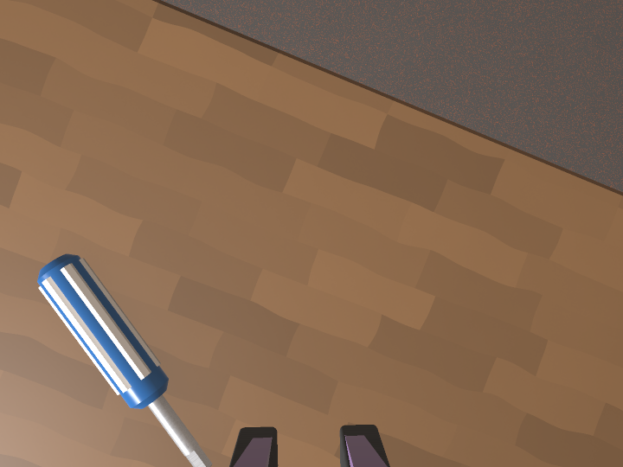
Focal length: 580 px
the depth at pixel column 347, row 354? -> 25.1 centimeters
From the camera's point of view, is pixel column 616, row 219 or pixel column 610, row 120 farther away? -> pixel column 610, row 120
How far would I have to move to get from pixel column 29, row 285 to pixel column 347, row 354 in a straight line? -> 13.6 centimeters
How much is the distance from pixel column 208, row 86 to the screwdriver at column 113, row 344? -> 11.1 centimeters
